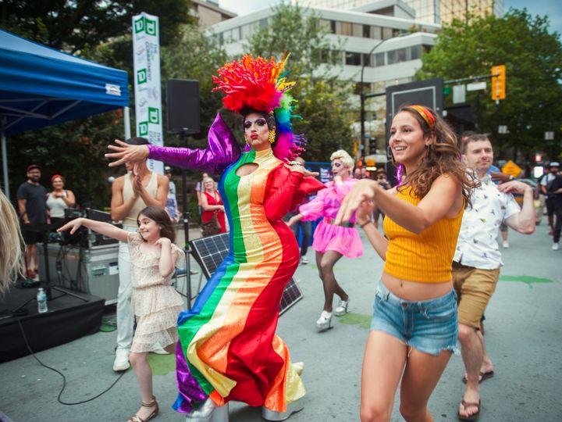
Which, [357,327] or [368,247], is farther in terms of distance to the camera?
[368,247]

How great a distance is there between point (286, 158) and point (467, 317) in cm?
170

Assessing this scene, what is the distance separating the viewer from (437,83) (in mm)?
7035

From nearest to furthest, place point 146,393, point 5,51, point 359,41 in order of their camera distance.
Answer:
point 146,393 < point 5,51 < point 359,41

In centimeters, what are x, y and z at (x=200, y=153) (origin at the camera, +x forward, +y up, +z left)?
(283, 41, 57)

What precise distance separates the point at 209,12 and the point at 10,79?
48697mm

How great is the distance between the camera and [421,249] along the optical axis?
73.6 inches

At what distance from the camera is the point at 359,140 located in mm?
29838

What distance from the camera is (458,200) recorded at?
1857 millimetres

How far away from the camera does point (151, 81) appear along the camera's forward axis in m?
7.33

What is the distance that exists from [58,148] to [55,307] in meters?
8.75

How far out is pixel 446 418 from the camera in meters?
2.77

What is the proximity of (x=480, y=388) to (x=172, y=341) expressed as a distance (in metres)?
2.43

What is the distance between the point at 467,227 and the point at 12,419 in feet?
11.9

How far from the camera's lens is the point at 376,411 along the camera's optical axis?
1.72m

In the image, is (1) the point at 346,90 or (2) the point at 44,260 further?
(1) the point at 346,90

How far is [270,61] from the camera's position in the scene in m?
2.93

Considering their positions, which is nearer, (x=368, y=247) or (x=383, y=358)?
(x=383, y=358)

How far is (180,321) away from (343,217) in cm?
159

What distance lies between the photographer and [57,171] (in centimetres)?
1188

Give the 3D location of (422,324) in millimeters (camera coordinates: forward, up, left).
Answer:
(1872, -532, -663)

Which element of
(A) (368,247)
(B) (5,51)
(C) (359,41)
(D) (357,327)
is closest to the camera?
(B) (5,51)

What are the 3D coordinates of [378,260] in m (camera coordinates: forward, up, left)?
(8.16, -1.01, -2.00)
